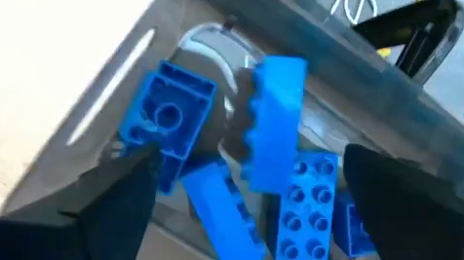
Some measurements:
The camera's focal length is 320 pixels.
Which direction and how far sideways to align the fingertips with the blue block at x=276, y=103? right: 1.4cm
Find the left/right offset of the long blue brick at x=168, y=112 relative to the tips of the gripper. left: 3.7cm
